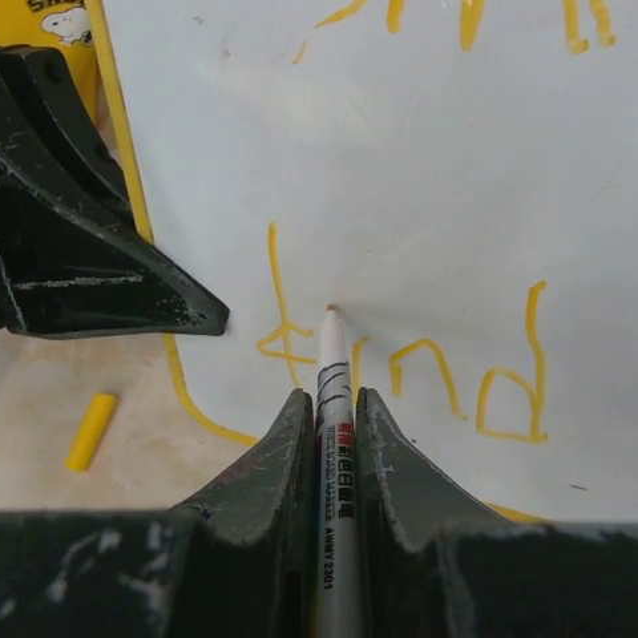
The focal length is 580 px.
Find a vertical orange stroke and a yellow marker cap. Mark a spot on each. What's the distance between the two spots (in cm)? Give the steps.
Vertical orange stroke: at (533, 437), depth ≈ 20.5 cm
Yellow marker cap: at (100, 411), depth ≈ 30.3 cm
Gap across the image ≈ 19.9 cm
Depth gap = 30.3 - 20.5 = 9.8 cm
Straight-line distance = sqrt(gap across the image^2 + depth gap^2) = sqrt(19.9^2 + 9.8^2) = 22.2 cm
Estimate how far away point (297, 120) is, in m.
0.17
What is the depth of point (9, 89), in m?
0.20
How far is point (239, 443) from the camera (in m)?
0.29
